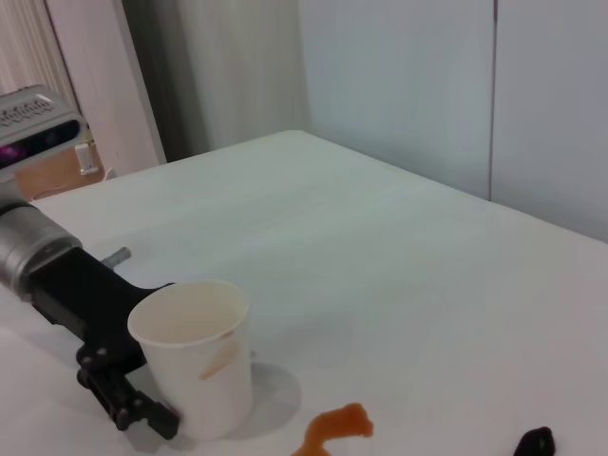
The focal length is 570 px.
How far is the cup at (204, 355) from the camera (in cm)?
34.3
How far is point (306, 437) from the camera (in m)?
0.368
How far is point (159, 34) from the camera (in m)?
1.848
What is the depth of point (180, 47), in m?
1.725
